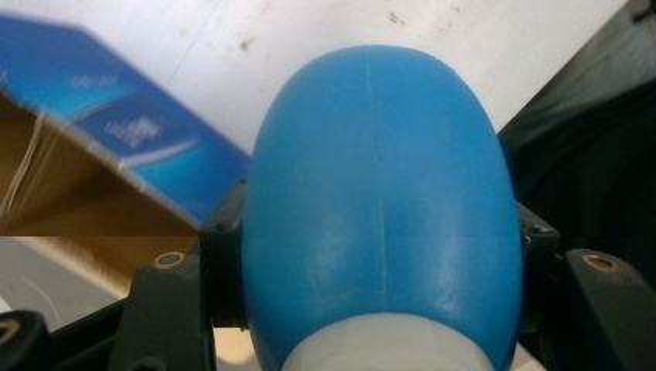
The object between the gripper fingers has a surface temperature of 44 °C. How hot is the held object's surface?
Its surface is at 44 °C.

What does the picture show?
A smooth blue object with a white end sits between black gripper fingers, above a white surface with an open cardboard box to the left.

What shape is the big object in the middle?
Rounded, like an elongated oval.

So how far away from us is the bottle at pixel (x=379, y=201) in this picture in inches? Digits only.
2.6

